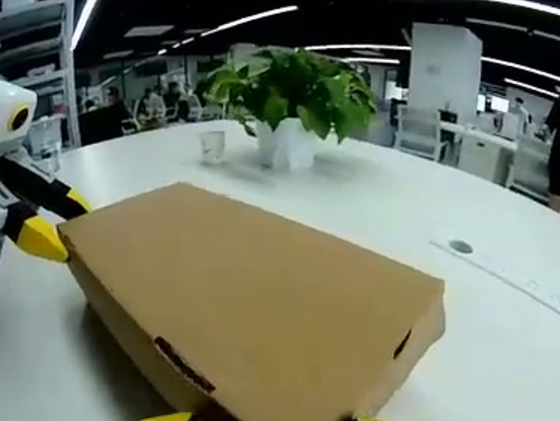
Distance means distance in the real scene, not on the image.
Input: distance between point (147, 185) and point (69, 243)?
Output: roughly 496 millimeters
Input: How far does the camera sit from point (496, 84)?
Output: roughly 4932 millimeters
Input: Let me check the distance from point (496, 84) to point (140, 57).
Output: roughly 7077 millimeters
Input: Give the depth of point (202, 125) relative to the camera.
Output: roughly 1686 millimeters
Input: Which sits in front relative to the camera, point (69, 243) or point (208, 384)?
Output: point (208, 384)
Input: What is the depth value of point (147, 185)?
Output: roughly 668 millimeters
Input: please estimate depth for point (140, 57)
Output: roughly 5529 millimeters
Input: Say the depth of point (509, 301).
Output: roughly 303 millimeters
